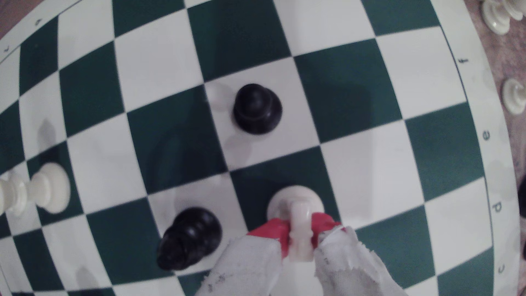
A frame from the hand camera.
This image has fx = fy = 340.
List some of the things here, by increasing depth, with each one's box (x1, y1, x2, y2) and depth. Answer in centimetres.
- black chess piece: [233, 84, 282, 135], 10.1 cm
- black chess piece: [157, 207, 222, 270], 11.1 cm
- green white chessboard: [0, 0, 519, 296], 12.9 cm

